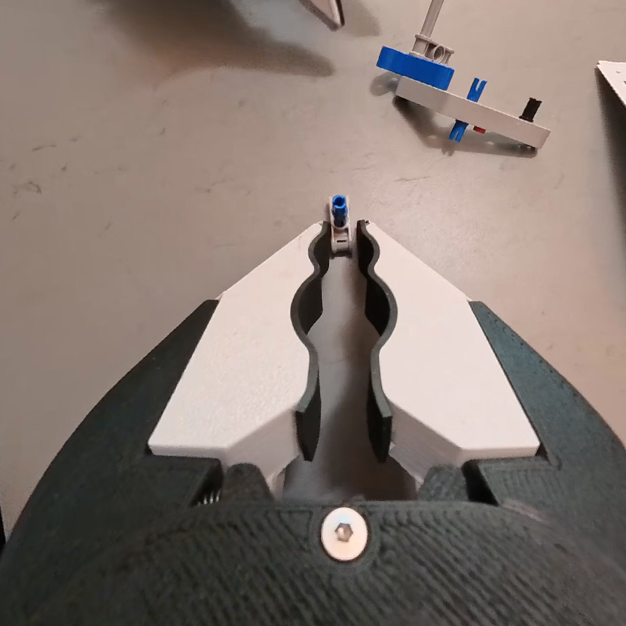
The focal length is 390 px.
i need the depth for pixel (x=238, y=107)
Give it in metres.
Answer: 0.16 m
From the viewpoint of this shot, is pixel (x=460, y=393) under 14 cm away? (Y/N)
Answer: Y
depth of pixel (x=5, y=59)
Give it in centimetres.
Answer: 18 cm
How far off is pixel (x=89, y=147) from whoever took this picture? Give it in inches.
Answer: 7 in
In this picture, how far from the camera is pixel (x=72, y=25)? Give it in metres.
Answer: 0.18 m
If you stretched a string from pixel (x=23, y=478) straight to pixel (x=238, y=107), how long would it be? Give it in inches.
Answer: 6 in
